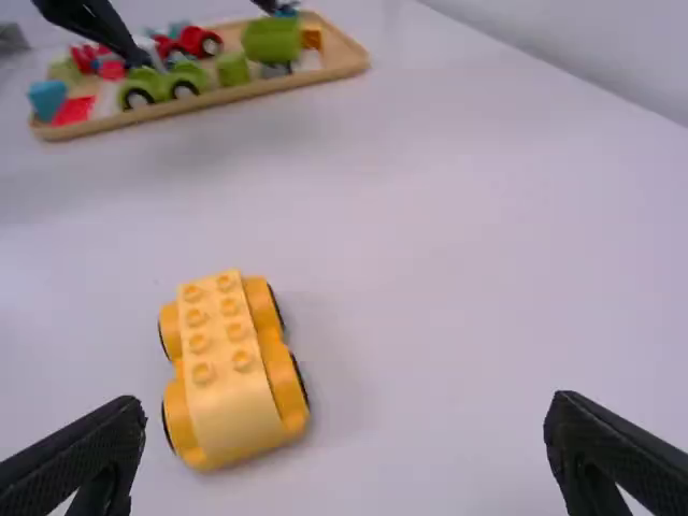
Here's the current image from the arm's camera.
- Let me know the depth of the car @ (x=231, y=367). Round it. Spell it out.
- Eighteen centimetres.
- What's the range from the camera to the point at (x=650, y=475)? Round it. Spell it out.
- Six centimetres.
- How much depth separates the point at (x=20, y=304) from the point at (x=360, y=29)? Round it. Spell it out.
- Thirty-four centimetres.
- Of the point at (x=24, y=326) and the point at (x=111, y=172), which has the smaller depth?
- The point at (x=24, y=326).
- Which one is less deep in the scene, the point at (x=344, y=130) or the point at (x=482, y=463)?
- The point at (x=482, y=463).
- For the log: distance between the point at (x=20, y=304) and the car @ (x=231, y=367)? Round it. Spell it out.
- Nineteen centimetres.
